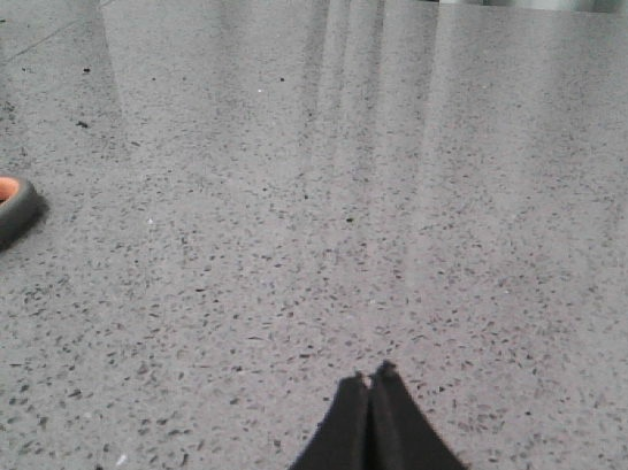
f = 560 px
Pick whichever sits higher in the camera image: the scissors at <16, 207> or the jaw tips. In the camera image, the scissors at <16, 207> appears higher than the jaw tips.
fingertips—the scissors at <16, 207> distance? 18.7 centimeters in a straight line.
